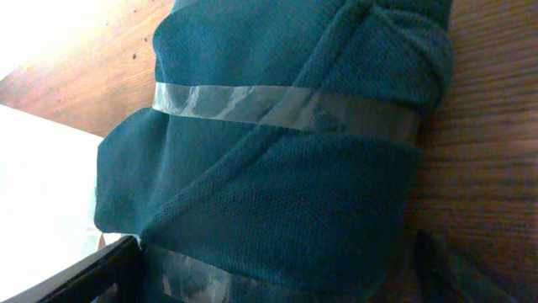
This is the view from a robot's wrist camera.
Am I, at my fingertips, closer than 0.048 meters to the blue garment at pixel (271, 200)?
Yes
